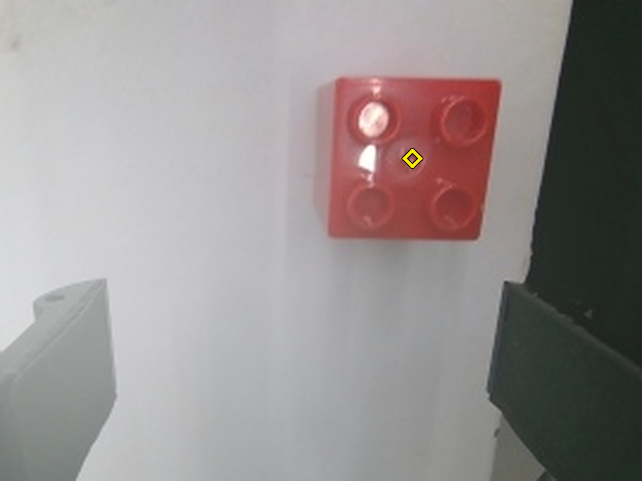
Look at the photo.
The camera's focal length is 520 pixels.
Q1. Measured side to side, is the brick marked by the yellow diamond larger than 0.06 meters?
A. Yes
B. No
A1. B. No

